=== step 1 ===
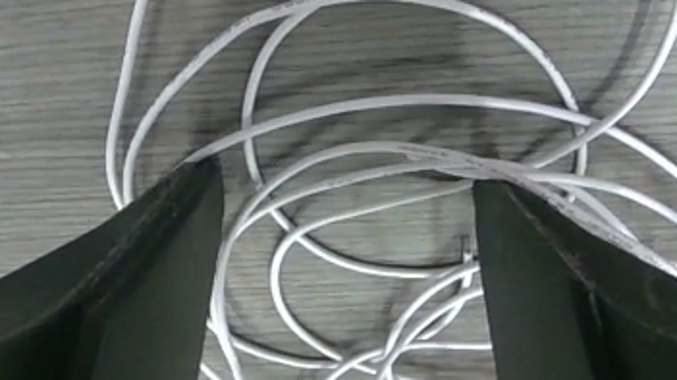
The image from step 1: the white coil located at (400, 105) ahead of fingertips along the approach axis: 0.6 centimetres.
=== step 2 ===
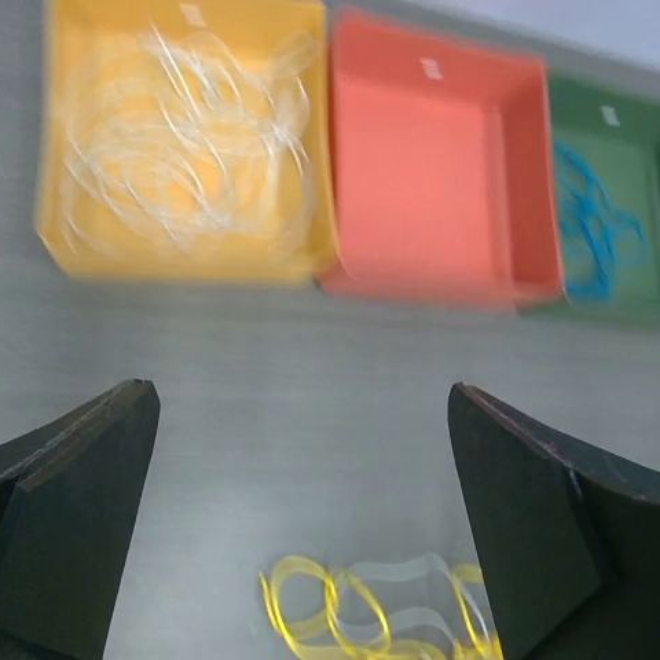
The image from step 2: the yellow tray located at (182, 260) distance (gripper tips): 21.0 centimetres.
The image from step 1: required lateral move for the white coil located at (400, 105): Right.
